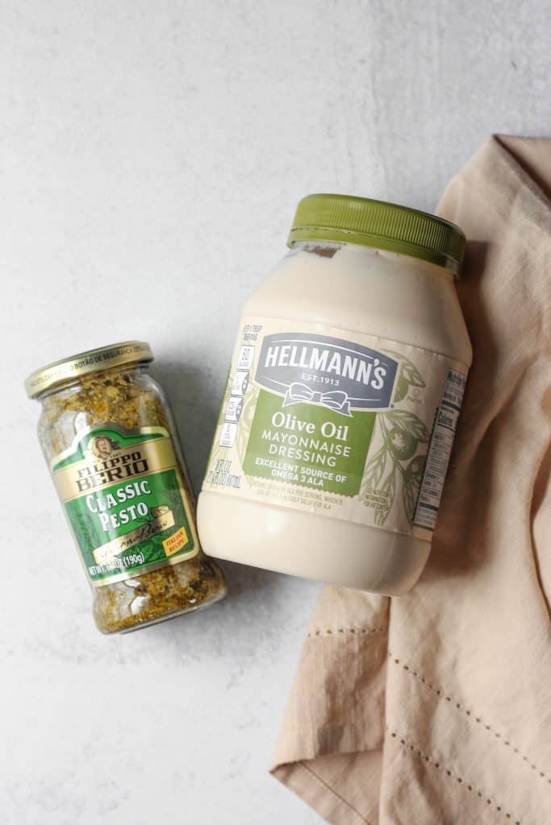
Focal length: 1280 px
For the log: distance between the spot at pixel (x=159, y=505) and the gold metal lid seen at (x=86, y=366) (centimeters)? Just the number. Answer: 7.4
Distance of the jar of pesto seen at (x=123, y=487) relative to the hellmann's label seen at (x=337, y=424) (centimeters)? Just the number. Answer: 10.9
Say the depth of the gold metal lid seen at (x=86, y=366). (in centimeters) Just the number. Answer: 58.6
I want to know how far the jar of pesto seen at (x=123, y=487) is from the camera. (in centimeters) Just the number. Answer: 59.0
How far does the hellmann's label seen at (x=337, y=424) lie from the point of view of this shot (centimeters)? Just the number. Answer: 55.0
Please tell me the depth of the spot at pixel (x=493, y=226) as seen from the camera. (in centimeters) Just the number. Answer: 60.8
From this vantage point, how far off is the spot at pixel (x=125, y=665) (centimeters)? Just the number. Answer: 66.3
